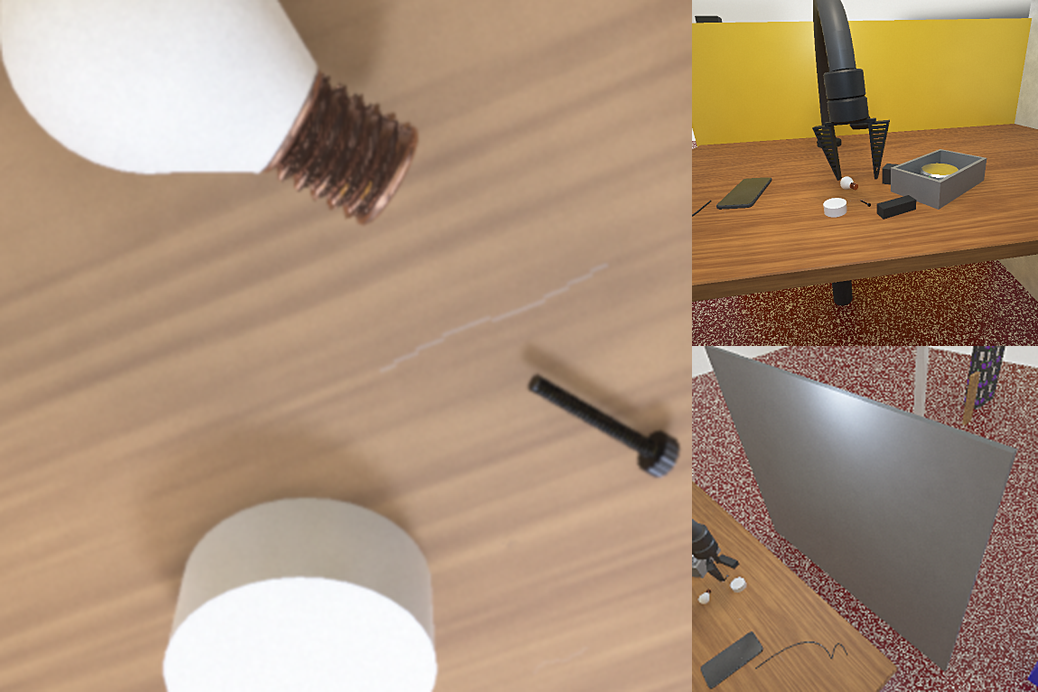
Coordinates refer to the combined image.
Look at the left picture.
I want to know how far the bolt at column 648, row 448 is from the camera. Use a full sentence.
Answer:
In this image, the depth of the bolt at column 648, row 448 is roughly 15.8cm.
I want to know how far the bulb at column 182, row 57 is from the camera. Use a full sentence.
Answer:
In this image, the depth of the bulb at column 182, row 57 is roughly 10.4cm.
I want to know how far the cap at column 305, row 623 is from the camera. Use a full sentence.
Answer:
In this image, the depth of the cap at column 305, row 623 is roughly 16.2cm.
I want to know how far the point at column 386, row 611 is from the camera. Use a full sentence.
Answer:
In this image, the depth of the point at column 386, row 611 is roughly 16.0cm.
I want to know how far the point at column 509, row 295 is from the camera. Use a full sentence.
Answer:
In this image, the depth of the point at column 509, row 295 is roughly 14.9cm.
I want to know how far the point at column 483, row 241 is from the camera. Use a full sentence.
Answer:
In this image, the depth of the point at column 483, row 241 is roughly 14.5cm.
